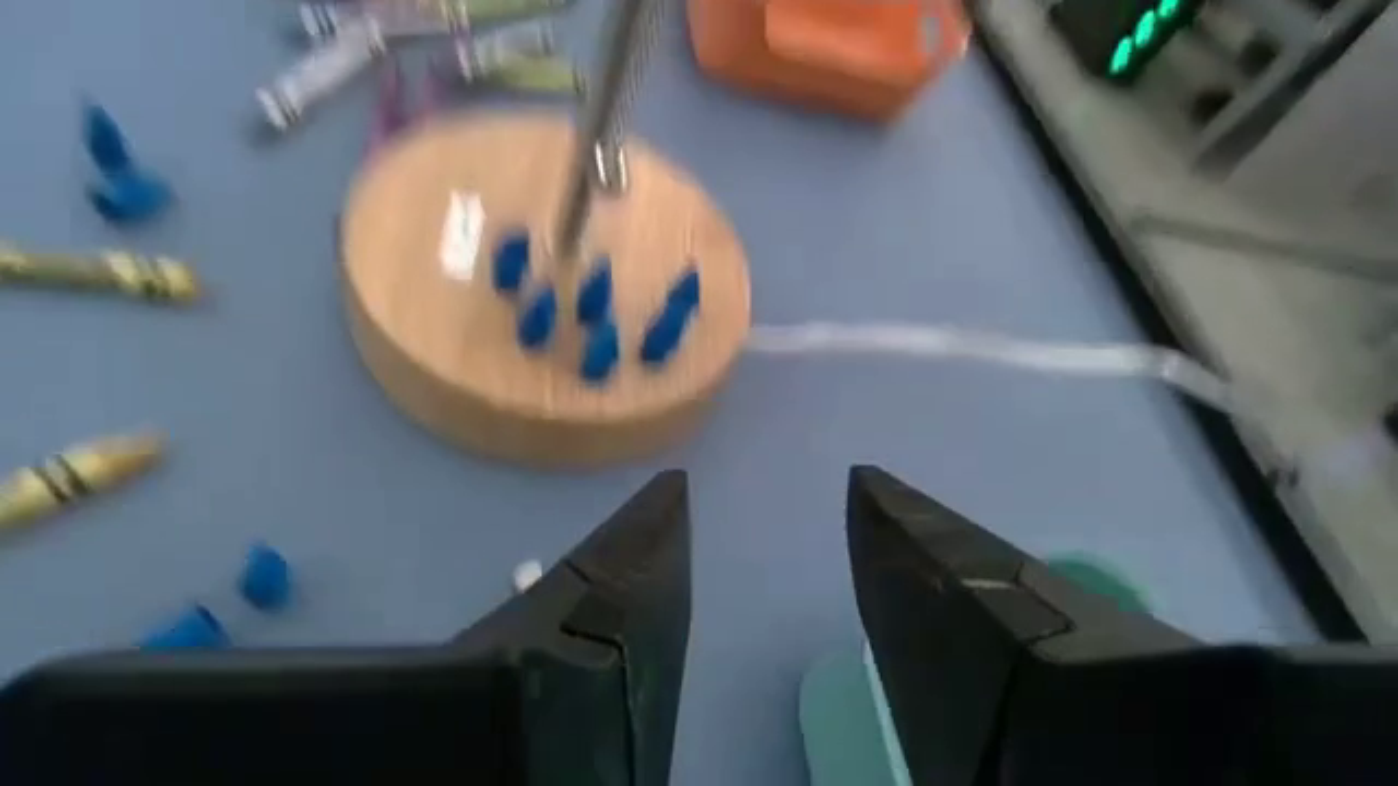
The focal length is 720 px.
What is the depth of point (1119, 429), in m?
0.350
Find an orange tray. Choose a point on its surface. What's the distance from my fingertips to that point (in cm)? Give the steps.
Where the fingertips would meet: at (767, 514), depth: about 10.9 cm
Orange tray: at (842, 55), depth: about 38.8 cm
Ahead = object depth - fingertip depth = 38.8 - 10.9 = 27.9 cm
Right of the fingertips: about 6.8 cm
Down from the fingertips: about -20.1 cm
Straight-line distance = sqrt(ahead^2 + right^2 + down^2) = sqrt(27.9^2 + 6.8^2 + (-20.1)^2) = 35.1 cm
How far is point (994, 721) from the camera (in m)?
0.065
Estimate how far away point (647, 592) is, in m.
0.074
